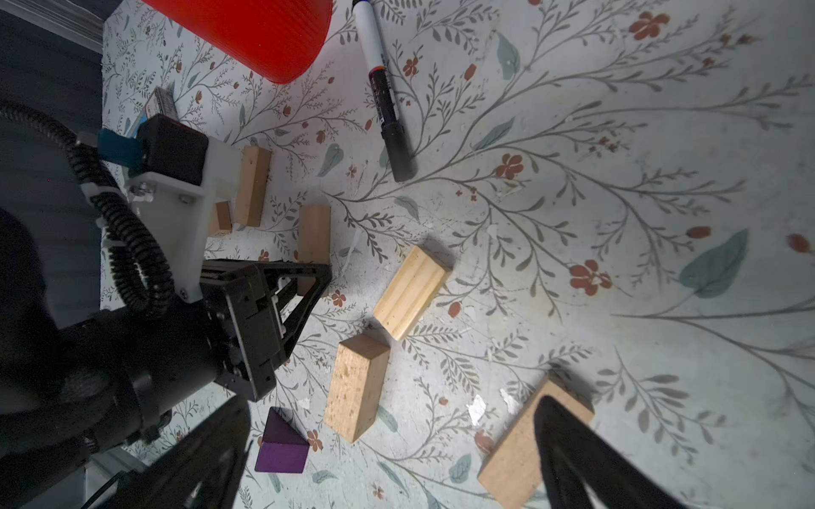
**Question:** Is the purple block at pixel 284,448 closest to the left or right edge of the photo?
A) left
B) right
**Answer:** A) left

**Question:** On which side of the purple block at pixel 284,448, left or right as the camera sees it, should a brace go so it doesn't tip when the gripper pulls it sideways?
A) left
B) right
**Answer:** B) right

